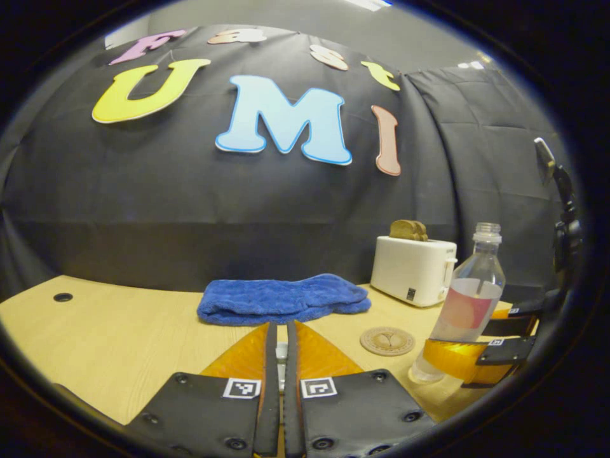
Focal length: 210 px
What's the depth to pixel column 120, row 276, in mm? 330 mm
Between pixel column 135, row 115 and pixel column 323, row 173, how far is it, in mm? 546 mm
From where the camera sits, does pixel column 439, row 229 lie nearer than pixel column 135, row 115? no
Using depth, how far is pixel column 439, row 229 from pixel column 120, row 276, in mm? 1045 mm
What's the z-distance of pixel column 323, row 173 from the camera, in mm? 530 mm
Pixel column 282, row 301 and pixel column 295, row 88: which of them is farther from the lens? pixel column 295, row 88
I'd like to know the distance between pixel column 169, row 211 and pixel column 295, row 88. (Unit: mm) 556 mm
